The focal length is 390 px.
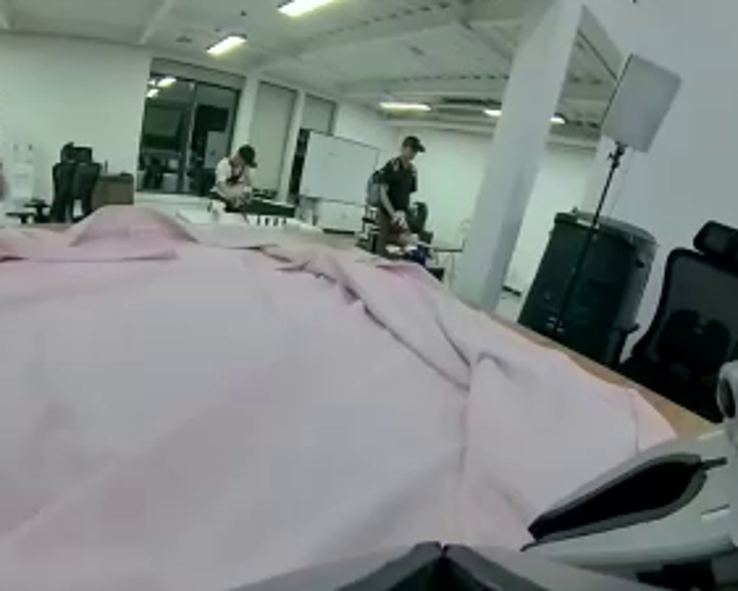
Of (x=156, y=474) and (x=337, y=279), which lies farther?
(x=337, y=279)

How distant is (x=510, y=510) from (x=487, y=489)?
19 mm

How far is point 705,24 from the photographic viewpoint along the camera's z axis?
1998 mm

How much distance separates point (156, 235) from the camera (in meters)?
0.68

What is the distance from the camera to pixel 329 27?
14.492 ft

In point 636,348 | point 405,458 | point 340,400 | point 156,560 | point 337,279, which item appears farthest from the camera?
point 636,348

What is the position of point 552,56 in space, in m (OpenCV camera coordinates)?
(1.014, -1.439, 2.038)

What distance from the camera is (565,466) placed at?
0.772 feet

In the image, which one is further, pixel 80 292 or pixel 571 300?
pixel 571 300

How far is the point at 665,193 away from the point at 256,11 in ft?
15.00

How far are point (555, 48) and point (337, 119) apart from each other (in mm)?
4684

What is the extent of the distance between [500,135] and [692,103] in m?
1.48

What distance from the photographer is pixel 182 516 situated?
15.9 cm

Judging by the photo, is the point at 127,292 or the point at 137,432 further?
the point at 127,292

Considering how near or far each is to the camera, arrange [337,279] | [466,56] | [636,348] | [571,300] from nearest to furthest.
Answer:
[337,279] → [636,348] → [571,300] → [466,56]

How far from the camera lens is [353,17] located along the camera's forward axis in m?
3.97

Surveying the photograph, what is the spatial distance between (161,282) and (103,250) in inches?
7.09

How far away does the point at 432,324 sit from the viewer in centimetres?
46.5

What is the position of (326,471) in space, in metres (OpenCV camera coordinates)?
(-0.025, 0.096, 0.205)

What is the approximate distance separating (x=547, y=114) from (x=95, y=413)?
8.530 feet

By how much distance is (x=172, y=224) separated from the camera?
2.278 ft

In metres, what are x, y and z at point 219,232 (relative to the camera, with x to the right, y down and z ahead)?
(-0.278, -0.120, 0.738)

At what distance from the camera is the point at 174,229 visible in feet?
2.28
